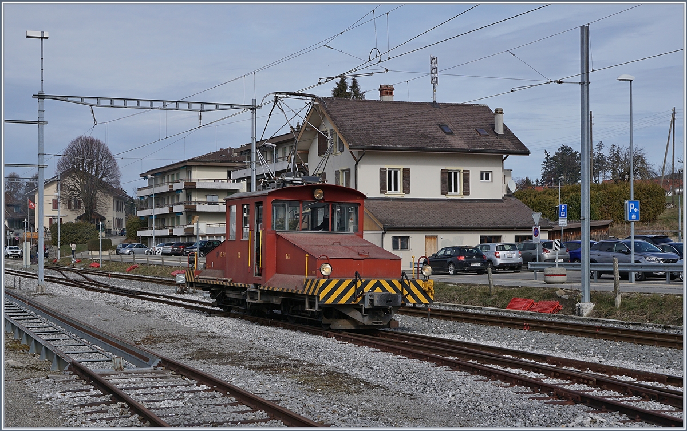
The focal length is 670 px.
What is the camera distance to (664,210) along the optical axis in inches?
2239

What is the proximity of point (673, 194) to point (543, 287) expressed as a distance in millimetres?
43555

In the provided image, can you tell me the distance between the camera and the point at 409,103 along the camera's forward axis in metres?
44.9

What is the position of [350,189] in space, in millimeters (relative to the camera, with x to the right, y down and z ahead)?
(144, -562, 14656)

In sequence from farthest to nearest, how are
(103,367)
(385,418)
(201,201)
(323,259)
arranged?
(201,201), (323,259), (103,367), (385,418)

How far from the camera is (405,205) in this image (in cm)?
3969

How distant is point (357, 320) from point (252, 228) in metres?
3.42

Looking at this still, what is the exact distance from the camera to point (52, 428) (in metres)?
6.15

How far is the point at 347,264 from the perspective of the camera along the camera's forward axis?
13.0m

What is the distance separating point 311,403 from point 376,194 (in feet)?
108

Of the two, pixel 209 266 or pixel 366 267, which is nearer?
pixel 366 267

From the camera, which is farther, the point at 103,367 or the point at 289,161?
the point at 289,161

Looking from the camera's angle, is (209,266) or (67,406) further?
(209,266)

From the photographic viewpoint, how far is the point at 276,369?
977 cm

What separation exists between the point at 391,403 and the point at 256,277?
24.7ft

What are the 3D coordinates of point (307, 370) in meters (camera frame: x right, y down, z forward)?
(-0.53, 2.23, 9.72)

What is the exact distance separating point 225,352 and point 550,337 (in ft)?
21.2

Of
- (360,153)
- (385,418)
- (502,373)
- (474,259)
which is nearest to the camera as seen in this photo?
(385,418)

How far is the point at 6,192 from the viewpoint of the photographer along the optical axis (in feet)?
260

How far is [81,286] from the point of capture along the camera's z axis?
29266 millimetres

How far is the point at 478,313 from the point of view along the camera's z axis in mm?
17891

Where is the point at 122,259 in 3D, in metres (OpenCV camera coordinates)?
(-16.82, 3.31, 51.09)

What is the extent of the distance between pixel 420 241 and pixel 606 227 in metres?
19.0
